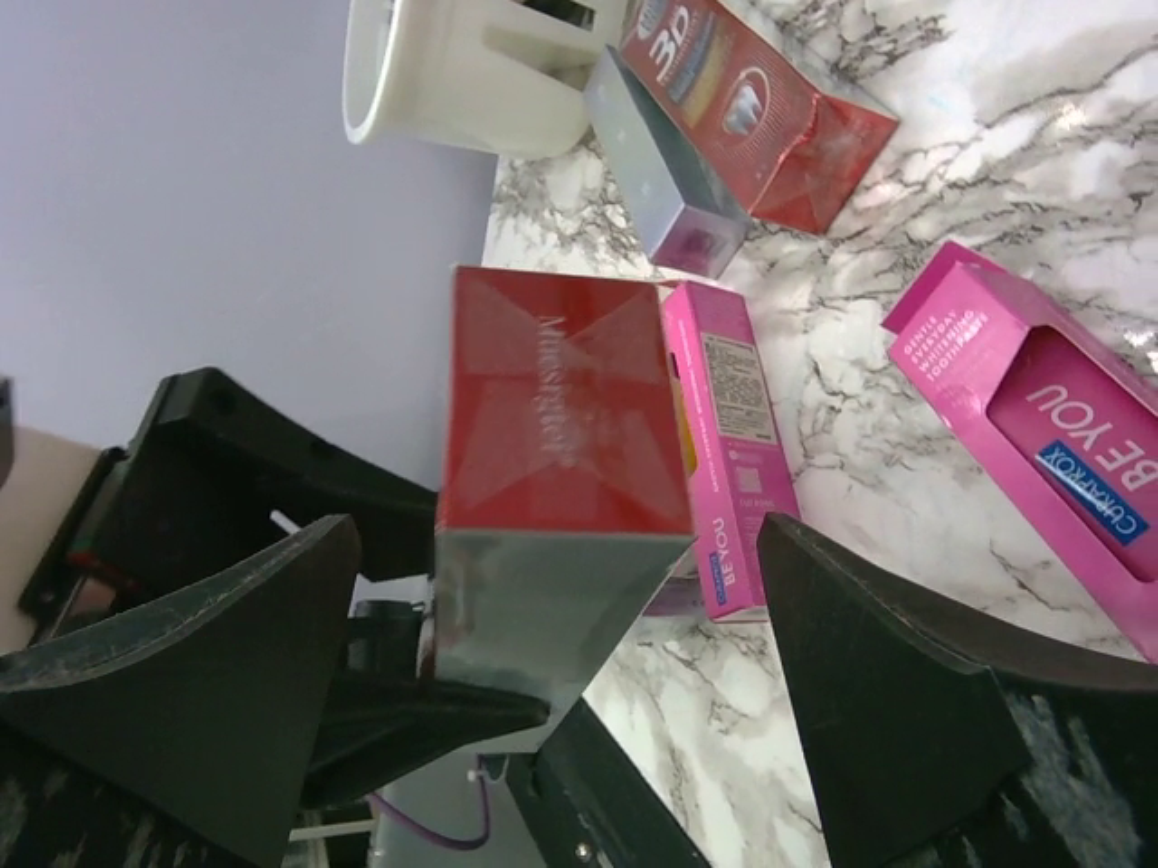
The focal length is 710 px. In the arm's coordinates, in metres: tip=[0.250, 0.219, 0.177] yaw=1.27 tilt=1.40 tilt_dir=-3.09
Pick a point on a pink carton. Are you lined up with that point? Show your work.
Pink carton: pixel (1046, 407)
Going straight down, the gripper lands at: (1030, 569)
Offset right in the picture: about 0.028 m
Offset up in the picture: about 0.040 m
Picture right, in the arm's axes = (cos(yaw), sin(yaw)) = (cos(1.27), sin(1.27)) = (0.296, 0.955)
Picture up, in the arm's axes = (-sin(yaw), cos(yaw)) = (-0.955, 0.296)
Move = offset right * picture right + offset up * picture up = 0.028 * (0.296, 0.955) + 0.040 * (-0.955, 0.296) = (-0.030, 0.039) m
Goal = tip + move = (0.250, 0.219) + (-0.030, 0.039) = (0.220, 0.258) m
Distance to move = sqrt((-0.030)^2 + 0.039^2) = 0.049 m
Lined up (within 0.02 m)? 0.049 >= 0.02, so no
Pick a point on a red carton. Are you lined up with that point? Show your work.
Red carton: pixel (789, 145)
Going straight down, the gripper lands at: (1030, 569)
Offset right in the picture: about -0.033 m
Offset up in the picture: about 0.168 m
Picture right, in the arm's axes = (cos(yaw), sin(yaw)) = (cos(1.27), sin(1.27)) = (0.296, 0.955)
Picture up, in the arm's axes = (-sin(yaw), cos(yaw)) = (-0.955, 0.296)
Move = offset right * picture right + offset up * picture up = -0.033 * (0.296, 0.955) + 0.168 * (-0.955, 0.296) = (-0.170, 0.018) m
Goal = tip + move = (0.250, 0.219) + (-0.170, 0.018) = (0.080, 0.237) m
Distance to move = sqrt((-0.170)^2 + 0.018^2) = 0.171 m
Lined up (within 0.02 m)? 0.171 >= 0.02, so no
